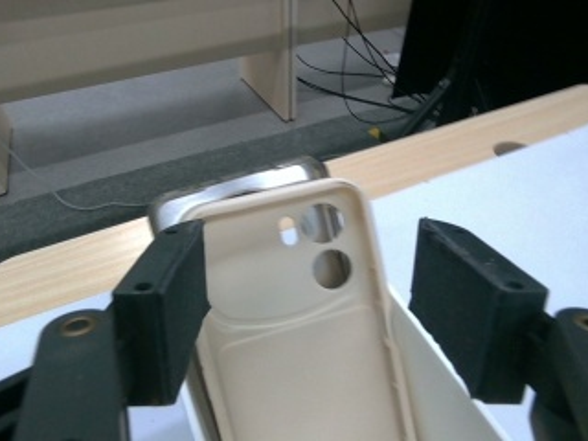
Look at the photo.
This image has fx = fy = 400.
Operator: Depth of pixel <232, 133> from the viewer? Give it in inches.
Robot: 68.1
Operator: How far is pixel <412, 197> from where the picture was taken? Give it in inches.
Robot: 14.7
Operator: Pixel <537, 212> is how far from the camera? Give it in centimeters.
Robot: 36.1
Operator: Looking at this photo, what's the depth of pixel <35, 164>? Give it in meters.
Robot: 1.558
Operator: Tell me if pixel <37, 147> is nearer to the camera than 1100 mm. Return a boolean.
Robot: false
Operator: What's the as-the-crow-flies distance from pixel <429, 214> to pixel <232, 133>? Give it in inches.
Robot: 58.0
